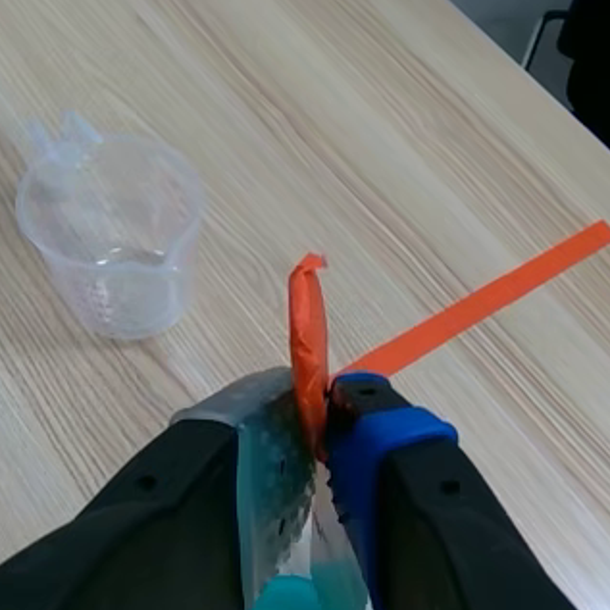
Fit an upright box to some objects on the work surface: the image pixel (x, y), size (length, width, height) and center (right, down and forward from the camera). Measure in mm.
clear plastic measuring cup: [114, 220]; [182, 98, 85]; [-108, -68, 473] mm

